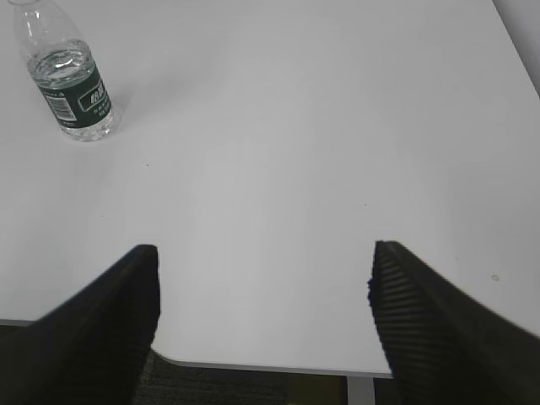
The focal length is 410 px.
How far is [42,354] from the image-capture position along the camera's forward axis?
0.227 ft

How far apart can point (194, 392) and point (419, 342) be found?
1.01 metres

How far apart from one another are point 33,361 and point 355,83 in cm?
49.7

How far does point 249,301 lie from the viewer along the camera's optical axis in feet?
1.15

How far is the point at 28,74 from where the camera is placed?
515 millimetres

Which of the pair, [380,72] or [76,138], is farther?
[380,72]

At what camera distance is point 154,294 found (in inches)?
4.51

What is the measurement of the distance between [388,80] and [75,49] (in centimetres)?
35.4

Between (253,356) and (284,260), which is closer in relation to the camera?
(253,356)

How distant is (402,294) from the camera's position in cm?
9.9

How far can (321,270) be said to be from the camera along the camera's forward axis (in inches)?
14.51

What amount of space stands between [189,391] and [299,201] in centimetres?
76.4

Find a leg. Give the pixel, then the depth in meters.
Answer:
(359, 391), 0.371 meters

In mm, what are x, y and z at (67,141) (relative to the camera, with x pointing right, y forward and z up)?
(-222, 452, 50)

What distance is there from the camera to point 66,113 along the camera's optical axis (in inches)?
16.30

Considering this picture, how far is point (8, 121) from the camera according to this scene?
1.532ft

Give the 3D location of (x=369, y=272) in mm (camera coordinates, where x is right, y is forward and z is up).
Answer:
(87, 368, -76)
